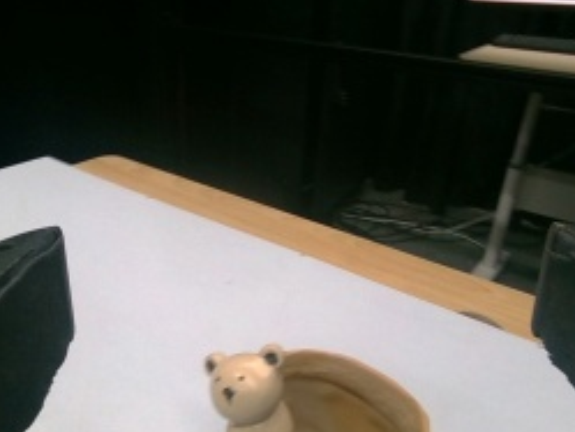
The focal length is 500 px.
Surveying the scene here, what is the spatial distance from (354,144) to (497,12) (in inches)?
24.39

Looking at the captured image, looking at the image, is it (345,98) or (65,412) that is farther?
(345,98)

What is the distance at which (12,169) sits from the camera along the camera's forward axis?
59.5cm

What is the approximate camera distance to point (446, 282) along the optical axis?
0.463m

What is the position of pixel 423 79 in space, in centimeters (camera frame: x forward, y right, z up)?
(192.3, 51.2, 51.6)

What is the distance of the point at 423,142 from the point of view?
2022mm

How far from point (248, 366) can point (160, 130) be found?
1322 mm

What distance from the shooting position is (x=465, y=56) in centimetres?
119.1

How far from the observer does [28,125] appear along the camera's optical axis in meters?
1.036

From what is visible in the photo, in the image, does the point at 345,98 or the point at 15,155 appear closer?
the point at 15,155

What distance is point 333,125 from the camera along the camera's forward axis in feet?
5.484

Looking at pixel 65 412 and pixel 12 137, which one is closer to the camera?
pixel 65 412

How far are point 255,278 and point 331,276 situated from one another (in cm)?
6.6

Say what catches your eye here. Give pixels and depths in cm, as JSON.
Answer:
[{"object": "small bear", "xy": [245, 391], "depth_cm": 18.0}]

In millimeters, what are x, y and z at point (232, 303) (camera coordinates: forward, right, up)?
(389, -43, -68)

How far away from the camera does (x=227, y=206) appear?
1.898 feet

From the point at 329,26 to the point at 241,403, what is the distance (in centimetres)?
144.4

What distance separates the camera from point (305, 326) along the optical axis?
14.65 inches
